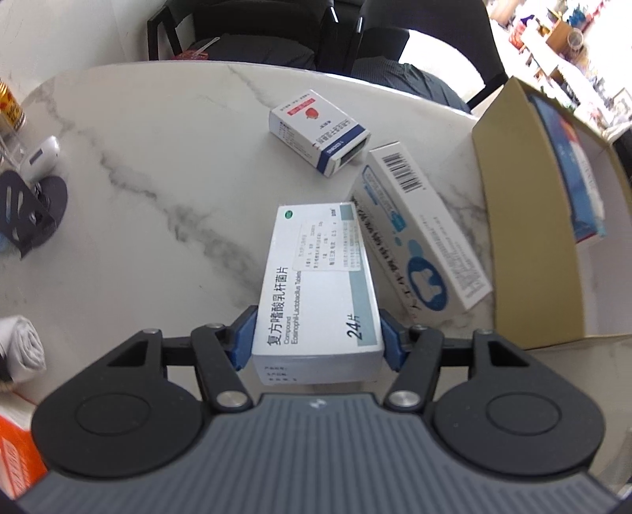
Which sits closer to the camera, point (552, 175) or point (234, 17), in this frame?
Point (552, 175).
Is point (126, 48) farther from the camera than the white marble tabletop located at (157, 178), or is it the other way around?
Point (126, 48).
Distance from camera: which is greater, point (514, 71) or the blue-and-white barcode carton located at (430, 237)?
Point (514, 71).
